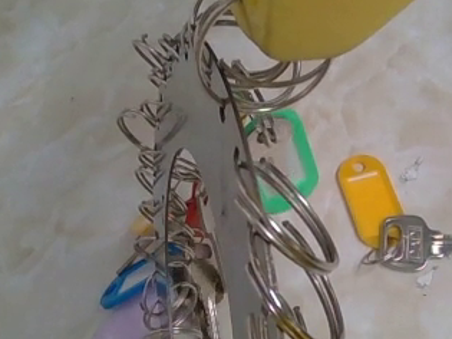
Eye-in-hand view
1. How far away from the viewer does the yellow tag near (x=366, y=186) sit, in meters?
Estimated at 0.259 meters.
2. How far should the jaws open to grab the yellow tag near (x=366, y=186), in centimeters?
Probably around 2.2 centimeters.
